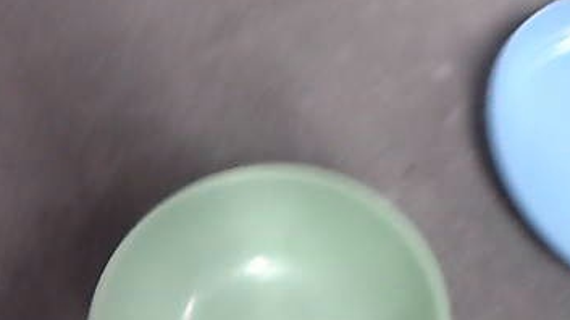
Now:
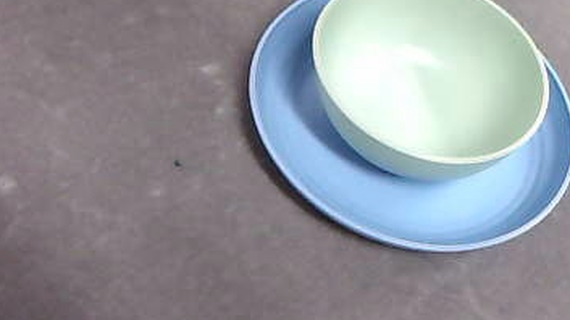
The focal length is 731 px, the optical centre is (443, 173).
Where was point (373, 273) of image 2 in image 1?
out of view
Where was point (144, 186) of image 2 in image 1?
[378, 193]
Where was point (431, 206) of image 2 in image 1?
out of view
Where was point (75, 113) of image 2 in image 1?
[318, 109]
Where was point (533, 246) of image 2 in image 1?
out of view
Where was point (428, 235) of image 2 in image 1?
out of view
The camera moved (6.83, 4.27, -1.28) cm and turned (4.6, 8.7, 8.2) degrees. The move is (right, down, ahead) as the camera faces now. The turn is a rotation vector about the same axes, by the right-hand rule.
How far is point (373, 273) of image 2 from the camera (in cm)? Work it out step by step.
Match in image 1: out of view, so can't triangulate
Depth: about 39.4 cm
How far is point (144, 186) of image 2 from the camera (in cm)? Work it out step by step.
Match in image 1: (378, 193)
Lens distortion: small
With the camera's turn undone = (378, 193) rotated by (-4.6, -8.7, -8.2) degrees = (271, 271)
Parallax in x = 271 - 144 = 127 px
Pixels from centre = 271 - 443 = -172 px
Depth = (focal length * move right - pixels from centre * move ahead) / parallax = (731 * 6.83 - (-172) * (-1.28)) / 127 = (4992.73 - 220.16) / 127 = 4772.57 / 127 = 37.6 cm
